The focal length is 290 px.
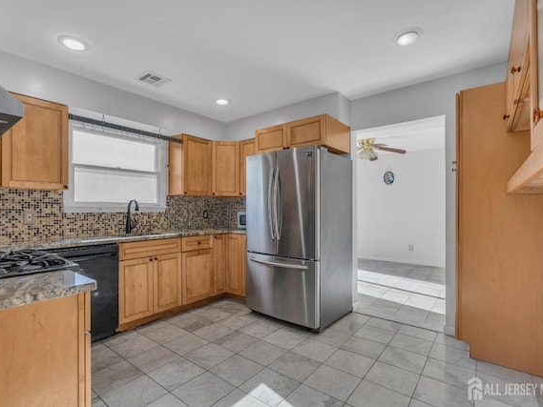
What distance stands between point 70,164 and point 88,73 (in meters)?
0.95

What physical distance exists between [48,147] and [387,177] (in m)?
6.14

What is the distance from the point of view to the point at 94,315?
257cm

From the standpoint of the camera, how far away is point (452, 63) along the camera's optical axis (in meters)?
2.77

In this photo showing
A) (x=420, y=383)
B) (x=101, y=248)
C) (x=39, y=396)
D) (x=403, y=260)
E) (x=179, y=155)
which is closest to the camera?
(x=39, y=396)

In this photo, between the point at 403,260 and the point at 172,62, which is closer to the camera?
the point at 172,62

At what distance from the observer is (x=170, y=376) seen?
2.10 m

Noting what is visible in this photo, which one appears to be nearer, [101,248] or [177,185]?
[101,248]

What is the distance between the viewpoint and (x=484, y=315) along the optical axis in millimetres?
2278

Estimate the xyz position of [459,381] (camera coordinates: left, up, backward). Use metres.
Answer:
(-1.33, -1.26, -2.07)

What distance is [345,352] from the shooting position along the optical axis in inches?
98.4

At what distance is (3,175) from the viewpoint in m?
2.28

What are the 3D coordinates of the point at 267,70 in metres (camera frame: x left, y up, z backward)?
(0.04, 1.35, -2.91)

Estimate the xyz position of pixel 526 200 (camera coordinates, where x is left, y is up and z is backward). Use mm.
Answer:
(-1851, 21, -2145)

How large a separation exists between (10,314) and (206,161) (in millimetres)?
3102

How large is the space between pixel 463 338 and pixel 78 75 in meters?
4.34

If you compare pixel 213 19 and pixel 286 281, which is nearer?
pixel 213 19

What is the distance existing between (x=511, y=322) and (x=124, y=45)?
148 inches

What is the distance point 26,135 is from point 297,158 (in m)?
2.44

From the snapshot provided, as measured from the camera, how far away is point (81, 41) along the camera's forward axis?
2.33 m

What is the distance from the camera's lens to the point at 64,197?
2.89 m

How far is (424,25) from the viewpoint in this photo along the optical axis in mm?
2212

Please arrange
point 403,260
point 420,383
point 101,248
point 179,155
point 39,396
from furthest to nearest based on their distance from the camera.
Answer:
point 403,260, point 179,155, point 101,248, point 420,383, point 39,396
